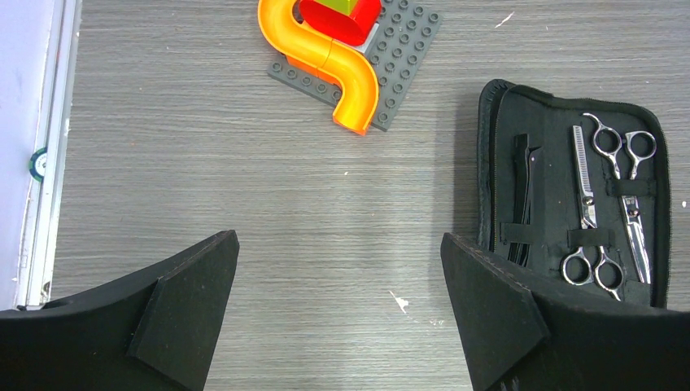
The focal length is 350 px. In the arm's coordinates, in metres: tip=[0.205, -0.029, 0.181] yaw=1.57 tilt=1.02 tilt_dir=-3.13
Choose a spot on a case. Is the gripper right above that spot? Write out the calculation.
Case: pixel (533, 232)
Going straight down, the gripper lands at: (342, 245)
Error right in the picture ≈ 0.162 m
Error up in the picture ≈ 0.011 m
Picture right, in the arm's axes = (cos(yaw), sin(yaw)) = (cos(1.57), sin(1.57)) = (0.001, 1.000)
Picture up, in the arm's axes = (-sin(yaw), cos(yaw)) = (-1.000, 0.001)
Move = error right * picture right + error up * picture up = 0.162 * (0.001, 1.000) + 0.011 * (-1.000, 0.001) = (-0.011, 0.162) m
New position = tip + move = (0.205, -0.029) + (-0.011, 0.162) = (0.194, 0.133) m
Distance to move = sqrt((-0.011)^2 + 0.162^2) = 0.162 m
Lined up (within 0.02 m)? 0.162 >= 0.02, so no
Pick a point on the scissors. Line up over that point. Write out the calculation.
Scissors: pixel (628, 199)
Going straight down, the gripper lands at: (342, 245)
Error right in the picture ≈ 0.257 m
Error up in the picture ≈ 0.041 m
Picture right, in the arm's axes = (cos(yaw), sin(yaw)) = (cos(1.57), sin(1.57)) = (0.001, 1.000)
Picture up, in the arm's axes = (-sin(yaw), cos(yaw)) = (-1.000, 0.001)
Move = error right * picture right + error up * picture up = 0.257 * (0.001, 1.000) + 0.041 * (-1.000, 0.001) = (-0.041, 0.257) m
New position = tip + move = (0.205, -0.029) + (-0.041, 0.257) = (0.164, 0.228) m
Distance to move = sqrt((-0.041)^2 + 0.257^2) = 0.260 m
Lined up to begin with (within 0.02 m)? 0.260 >= 0.02, so no
